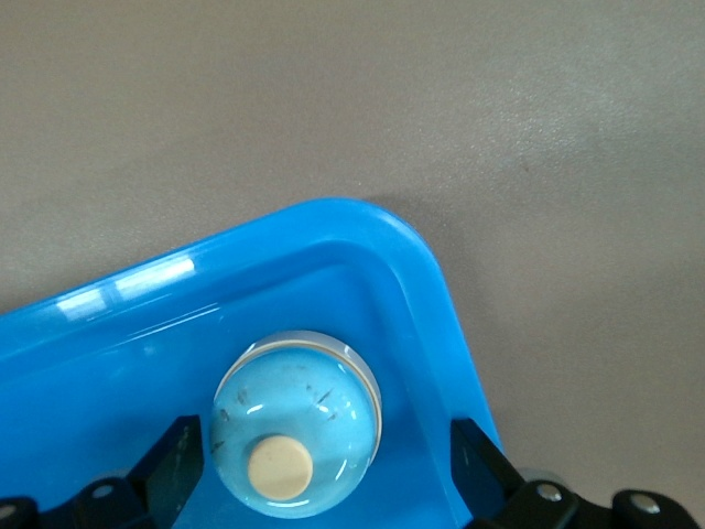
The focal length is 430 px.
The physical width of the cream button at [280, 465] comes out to 2 centimeters.
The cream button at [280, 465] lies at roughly 13 centimeters from the camera.
